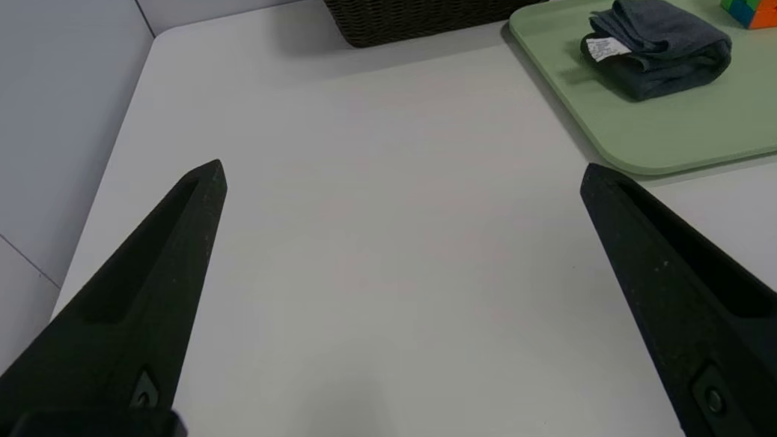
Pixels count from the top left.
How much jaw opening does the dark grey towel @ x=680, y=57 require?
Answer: 11 cm
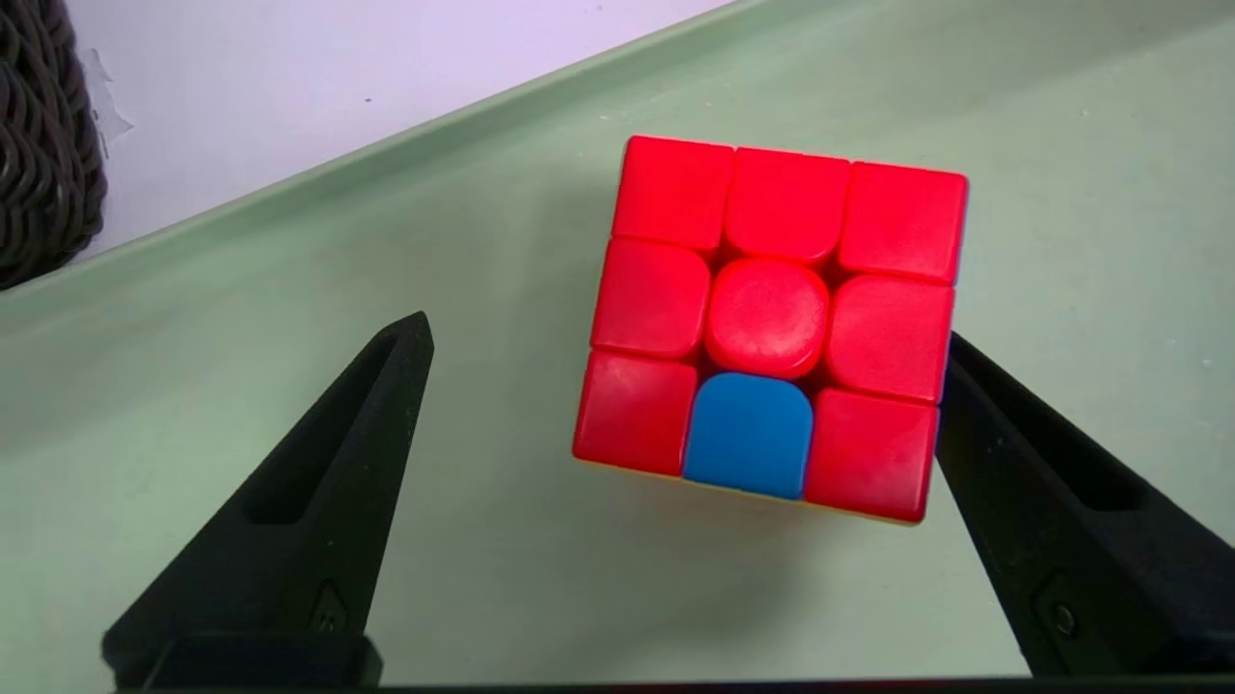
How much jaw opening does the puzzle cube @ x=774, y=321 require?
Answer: 6 cm
